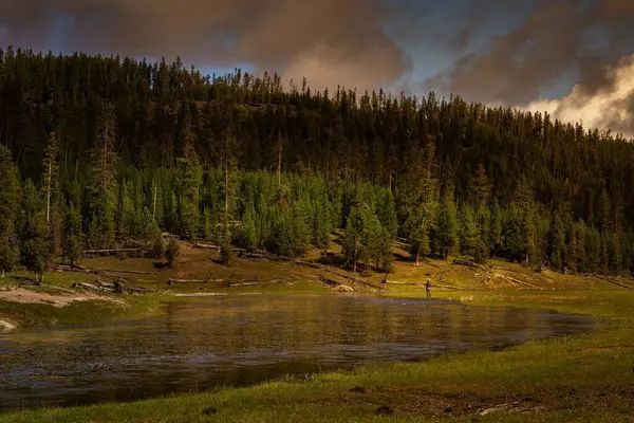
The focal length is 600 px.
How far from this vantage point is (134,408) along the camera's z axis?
836 inches

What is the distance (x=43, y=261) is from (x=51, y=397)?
51.2 metres

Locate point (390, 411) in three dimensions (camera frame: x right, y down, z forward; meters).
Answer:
(2.46, 6.70, 19.97)

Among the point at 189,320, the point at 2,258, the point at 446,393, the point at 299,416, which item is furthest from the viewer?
the point at 2,258

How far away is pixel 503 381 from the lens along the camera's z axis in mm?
25625

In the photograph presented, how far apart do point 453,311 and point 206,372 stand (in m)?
47.3

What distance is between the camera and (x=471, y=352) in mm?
36531

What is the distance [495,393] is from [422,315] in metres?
43.6

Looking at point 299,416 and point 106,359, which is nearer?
point 299,416

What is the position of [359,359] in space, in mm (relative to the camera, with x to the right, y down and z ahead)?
(2575, 8871, 35906)

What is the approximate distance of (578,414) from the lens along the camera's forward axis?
1820cm

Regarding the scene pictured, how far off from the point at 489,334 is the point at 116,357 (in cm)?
2873

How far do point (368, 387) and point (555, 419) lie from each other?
8.86 metres

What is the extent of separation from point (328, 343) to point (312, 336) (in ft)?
12.0

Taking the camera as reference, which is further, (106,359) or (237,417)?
(106,359)

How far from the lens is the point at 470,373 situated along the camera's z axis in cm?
2777

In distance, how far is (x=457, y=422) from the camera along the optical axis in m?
18.1

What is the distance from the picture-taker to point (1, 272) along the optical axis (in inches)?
2785

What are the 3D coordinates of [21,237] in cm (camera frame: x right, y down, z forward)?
(-3842, 337, 7762)

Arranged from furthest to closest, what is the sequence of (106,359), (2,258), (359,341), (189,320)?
1. (2,258)
2. (189,320)
3. (359,341)
4. (106,359)

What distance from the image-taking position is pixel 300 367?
108 feet

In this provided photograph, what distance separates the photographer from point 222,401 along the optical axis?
22.0m

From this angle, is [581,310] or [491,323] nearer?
[491,323]
